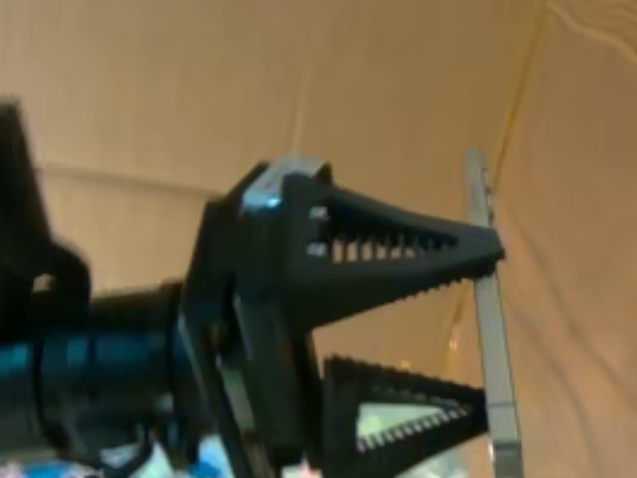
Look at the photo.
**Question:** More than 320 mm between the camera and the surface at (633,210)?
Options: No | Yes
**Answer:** Yes

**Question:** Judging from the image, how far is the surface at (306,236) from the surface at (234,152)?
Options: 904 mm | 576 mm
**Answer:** 576 mm

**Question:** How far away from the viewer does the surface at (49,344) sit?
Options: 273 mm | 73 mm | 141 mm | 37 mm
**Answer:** 273 mm

